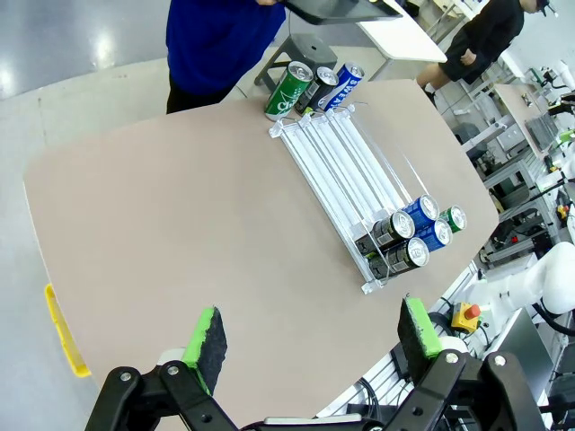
Q1. Looking at this photo, is the point at [521, 93] farther from the camera than the point at [129, 213]?
A1. yep

Q2. Looking at this photo, is the point at [538, 110] farther from the camera than the point at [54, 44]?
A2. yep

Q3. Looking at this photo, is the point at [458, 146] farther from the camera than the point at [145, 327]?
A3. yep

Q4. From where this photo was taken, how far away is the point at [411, 70]? Answer in a sentence.
A4. Measured from the camera, the point at [411, 70] is 3.06 m away.

Q5. Not the pixel distance, the real one: how far is the point at [145, 327] from the point at [129, 213]? Answer in a sentence.
A5. In the real scene, the point at [145, 327] and the point at [129, 213] are separated by 0.18 m, point to point.

Q6. How far is the point at [411, 70] from the point at [521, 93]? Answer in a sentence.
A6. The straight-line distance between the point at [411, 70] and the point at [521, 93] is 1.29 m.

